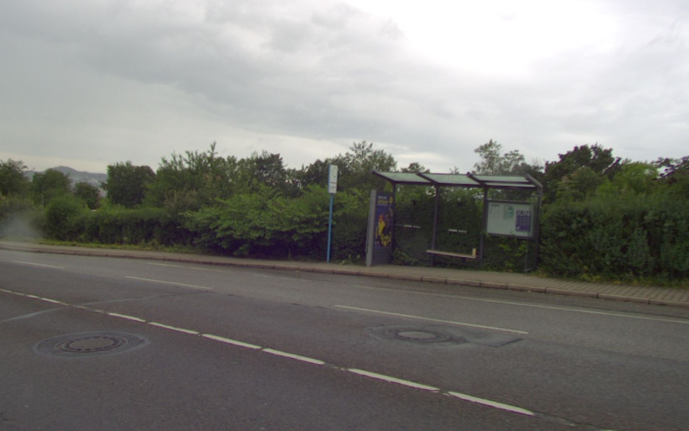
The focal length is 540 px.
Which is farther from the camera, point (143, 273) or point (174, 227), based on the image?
point (174, 227)

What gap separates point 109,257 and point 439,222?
34.5ft

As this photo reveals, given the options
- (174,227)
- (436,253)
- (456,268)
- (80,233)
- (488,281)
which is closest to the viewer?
(488,281)

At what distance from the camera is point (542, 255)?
1647cm

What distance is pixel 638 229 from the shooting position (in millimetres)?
14726

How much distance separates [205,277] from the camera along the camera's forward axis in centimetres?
1140

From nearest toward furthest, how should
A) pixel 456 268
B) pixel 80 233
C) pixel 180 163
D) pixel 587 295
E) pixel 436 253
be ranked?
pixel 587 295 < pixel 456 268 < pixel 436 253 < pixel 80 233 < pixel 180 163

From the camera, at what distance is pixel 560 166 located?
2796 inches

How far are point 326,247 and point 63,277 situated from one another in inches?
393

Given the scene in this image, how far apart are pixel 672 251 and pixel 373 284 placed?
7592 millimetres

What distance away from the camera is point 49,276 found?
389 inches

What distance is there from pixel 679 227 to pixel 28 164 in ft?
134

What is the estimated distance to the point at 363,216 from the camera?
19067mm

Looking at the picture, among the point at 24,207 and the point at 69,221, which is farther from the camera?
the point at 24,207

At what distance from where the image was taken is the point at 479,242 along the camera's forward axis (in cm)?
1707

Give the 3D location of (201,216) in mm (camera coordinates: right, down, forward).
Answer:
(-5494, 41, 20282)

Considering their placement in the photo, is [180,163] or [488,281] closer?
[488,281]

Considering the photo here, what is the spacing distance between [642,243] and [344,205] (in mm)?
8732

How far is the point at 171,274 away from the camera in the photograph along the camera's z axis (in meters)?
11.5

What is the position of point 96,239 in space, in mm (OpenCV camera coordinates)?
(-11346, 1081, 23617)

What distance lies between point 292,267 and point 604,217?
27.8 ft

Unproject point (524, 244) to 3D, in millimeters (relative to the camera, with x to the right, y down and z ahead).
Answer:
(5016, 783, 16160)

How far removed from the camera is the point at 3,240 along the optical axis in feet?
78.2
